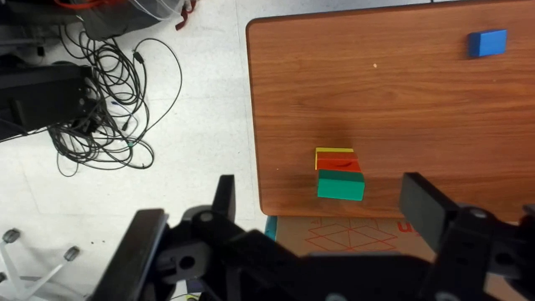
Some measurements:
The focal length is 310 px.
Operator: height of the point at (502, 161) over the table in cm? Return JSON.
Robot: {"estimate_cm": 0.0}
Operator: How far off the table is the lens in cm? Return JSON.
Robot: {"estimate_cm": 50.5}
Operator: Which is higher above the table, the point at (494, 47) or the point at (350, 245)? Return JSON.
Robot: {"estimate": "point at (350, 245)"}
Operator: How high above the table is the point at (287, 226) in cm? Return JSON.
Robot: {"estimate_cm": 1.9}
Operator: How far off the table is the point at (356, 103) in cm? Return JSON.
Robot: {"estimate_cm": 0.0}
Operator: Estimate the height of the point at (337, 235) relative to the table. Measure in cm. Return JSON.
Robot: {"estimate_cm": 3.7}
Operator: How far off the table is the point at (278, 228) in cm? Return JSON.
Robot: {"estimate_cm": 2.4}
